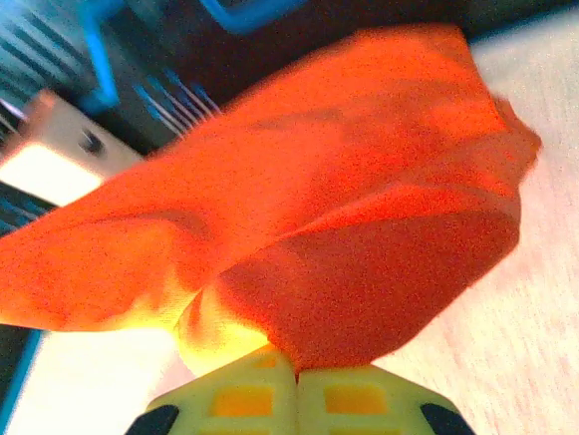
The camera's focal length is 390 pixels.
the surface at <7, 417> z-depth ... 0.664 meters
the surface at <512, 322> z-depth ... 0.310 meters
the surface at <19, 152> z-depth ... 0.577 meters
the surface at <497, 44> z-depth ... 0.434 meters
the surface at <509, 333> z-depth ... 0.308 meters
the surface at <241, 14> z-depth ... 0.474 meters
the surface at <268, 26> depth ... 0.483 meters
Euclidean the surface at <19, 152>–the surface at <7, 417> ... 0.455 meters
